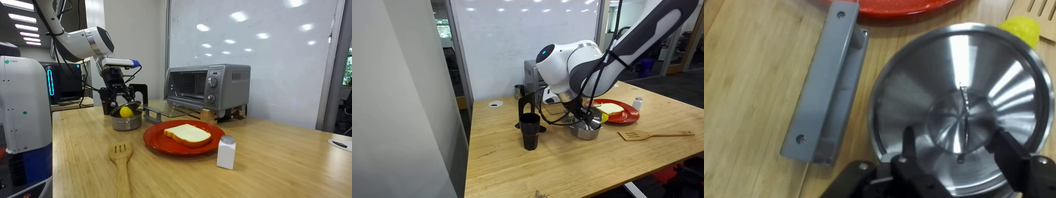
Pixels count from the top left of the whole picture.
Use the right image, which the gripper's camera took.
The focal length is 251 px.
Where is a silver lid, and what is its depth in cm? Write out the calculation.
Location: (946, 84)
Edge pixels: (884, 67), (1043, 144)
Size in the image = sqrt((1043 - 884)**2 + (144 - 67)**2) = 177 px
Real size ~ 11.4 cm
Distance = focal length * real size / size in the image = 251 * 11.4 / 177 = 16.2 cm
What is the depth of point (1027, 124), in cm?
16.1
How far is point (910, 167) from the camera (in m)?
0.116
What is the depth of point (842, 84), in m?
0.224
